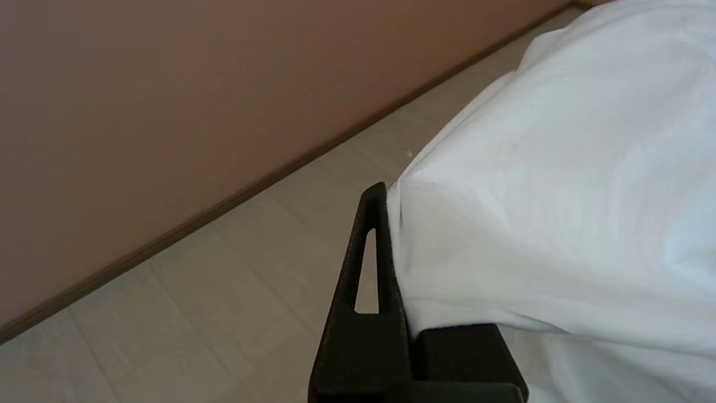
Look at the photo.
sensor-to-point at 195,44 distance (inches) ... 33.4
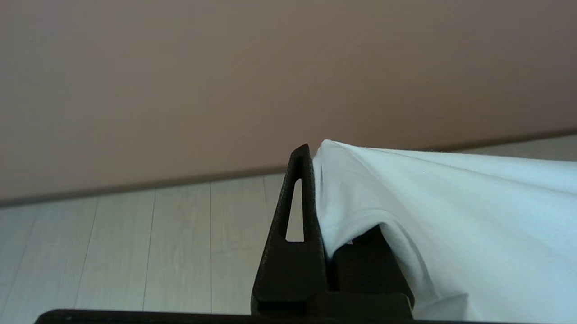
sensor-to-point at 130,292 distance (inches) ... 31.5
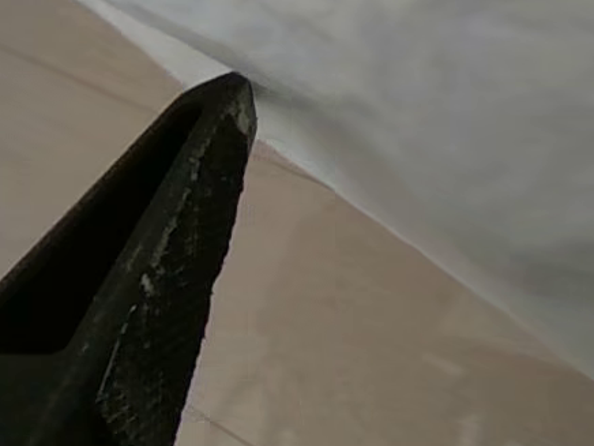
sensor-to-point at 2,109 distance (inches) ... 35.2
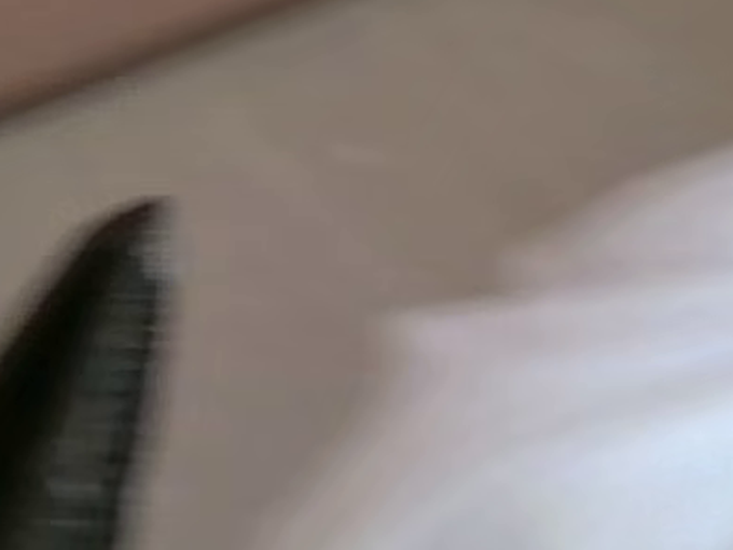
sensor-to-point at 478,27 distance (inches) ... 59.4
